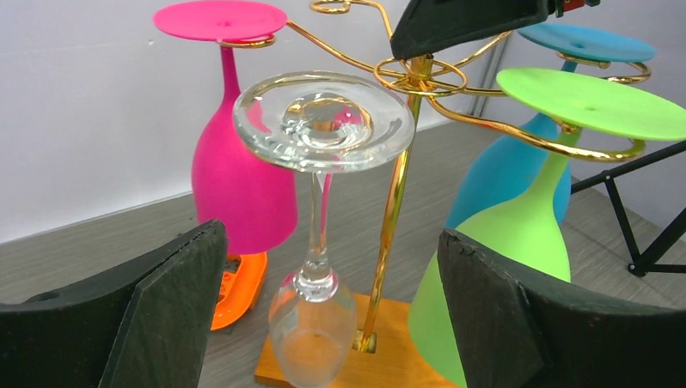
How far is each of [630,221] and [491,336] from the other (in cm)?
71.9

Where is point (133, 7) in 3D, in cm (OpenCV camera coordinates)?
(-25.4, -22.7, 44.3)

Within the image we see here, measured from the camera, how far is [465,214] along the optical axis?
0.30 metres

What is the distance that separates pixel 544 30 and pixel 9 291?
0.61 m

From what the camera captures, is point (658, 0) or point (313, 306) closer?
point (313, 306)

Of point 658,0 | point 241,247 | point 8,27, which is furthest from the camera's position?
point 658,0

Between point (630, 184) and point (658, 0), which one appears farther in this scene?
point (630, 184)

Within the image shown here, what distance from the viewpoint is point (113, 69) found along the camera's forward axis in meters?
0.47

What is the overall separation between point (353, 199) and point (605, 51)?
0.45 metres

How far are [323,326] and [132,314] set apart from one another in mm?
153

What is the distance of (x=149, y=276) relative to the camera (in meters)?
0.09

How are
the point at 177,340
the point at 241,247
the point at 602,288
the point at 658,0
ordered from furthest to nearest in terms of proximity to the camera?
the point at 658,0 → the point at 602,288 → the point at 241,247 → the point at 177,340

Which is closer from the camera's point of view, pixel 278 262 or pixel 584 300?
pixel 584 300

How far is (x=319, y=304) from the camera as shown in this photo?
21.0 cm

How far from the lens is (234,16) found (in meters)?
0.22

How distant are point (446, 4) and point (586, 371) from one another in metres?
0.18

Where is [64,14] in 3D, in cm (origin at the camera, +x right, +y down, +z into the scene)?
(-31.4, -20.4, 41.1)

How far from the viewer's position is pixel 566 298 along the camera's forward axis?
0.250ft

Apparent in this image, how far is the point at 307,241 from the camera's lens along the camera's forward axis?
1.788 ft

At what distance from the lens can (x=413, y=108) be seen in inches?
8.99

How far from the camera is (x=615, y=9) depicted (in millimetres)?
648

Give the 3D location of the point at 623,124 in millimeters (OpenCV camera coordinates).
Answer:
(100, -25, 131)

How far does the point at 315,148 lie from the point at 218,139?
150 millimetres
